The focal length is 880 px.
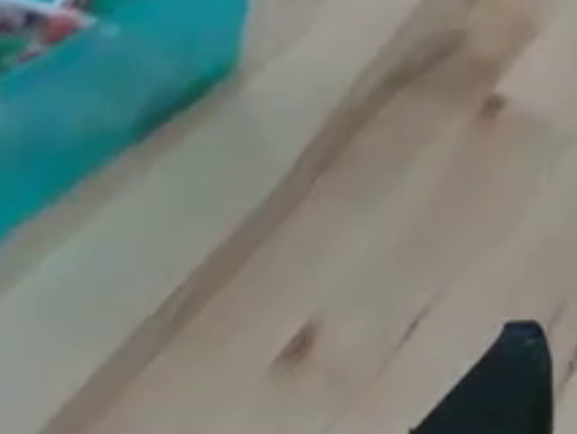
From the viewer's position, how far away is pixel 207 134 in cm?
36.5

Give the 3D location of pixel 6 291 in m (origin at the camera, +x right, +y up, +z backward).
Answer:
(-0.090, -0.025, -0.318)

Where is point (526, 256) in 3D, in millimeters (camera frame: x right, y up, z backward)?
(90, -15, -323)

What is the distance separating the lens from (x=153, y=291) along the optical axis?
0.317 meters

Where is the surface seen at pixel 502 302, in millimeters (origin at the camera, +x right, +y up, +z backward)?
(77, -31, -310)

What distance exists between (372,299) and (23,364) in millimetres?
113

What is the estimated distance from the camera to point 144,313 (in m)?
0.311

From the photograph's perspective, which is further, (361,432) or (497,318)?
(497,318)

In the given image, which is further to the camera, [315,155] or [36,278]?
[315,155]

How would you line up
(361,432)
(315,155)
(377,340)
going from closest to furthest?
(361,432), (377,340), (315,155)

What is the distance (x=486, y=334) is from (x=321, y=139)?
0.363 feet

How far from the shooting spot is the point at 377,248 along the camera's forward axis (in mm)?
327

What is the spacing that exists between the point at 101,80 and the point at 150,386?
10.8 cm

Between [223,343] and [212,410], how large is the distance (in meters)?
0.025

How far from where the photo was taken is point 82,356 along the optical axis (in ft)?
0.989

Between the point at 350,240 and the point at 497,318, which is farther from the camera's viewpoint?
the point at 350,240

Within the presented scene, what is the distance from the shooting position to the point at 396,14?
417 mm

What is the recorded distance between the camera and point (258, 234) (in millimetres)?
332

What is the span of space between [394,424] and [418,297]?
51 millimetres

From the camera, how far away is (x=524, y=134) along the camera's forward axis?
1.197 feet

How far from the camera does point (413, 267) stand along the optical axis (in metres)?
0.321

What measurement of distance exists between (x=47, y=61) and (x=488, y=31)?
0.678 feet

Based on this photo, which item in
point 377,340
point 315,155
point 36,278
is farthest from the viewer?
point 315,155
